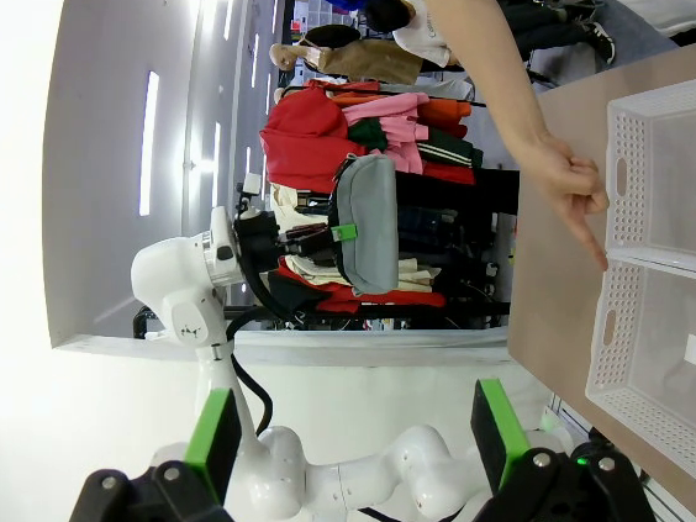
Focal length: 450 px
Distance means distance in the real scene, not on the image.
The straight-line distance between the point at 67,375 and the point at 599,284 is 2.12 m.
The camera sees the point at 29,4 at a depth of 1.49 m.
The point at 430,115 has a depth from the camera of 1.84 m.
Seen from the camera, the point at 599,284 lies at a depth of 0.66 m.
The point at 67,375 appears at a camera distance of 1.77 m.
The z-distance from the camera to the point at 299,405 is 1.89 m.
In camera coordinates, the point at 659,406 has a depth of 0.49 m.
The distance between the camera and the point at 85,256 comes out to 2.10 m.
